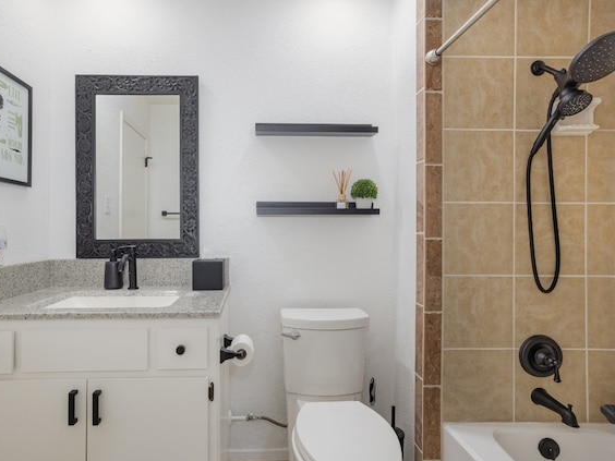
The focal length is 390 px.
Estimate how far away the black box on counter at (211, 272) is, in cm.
178.9
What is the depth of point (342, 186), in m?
1.99
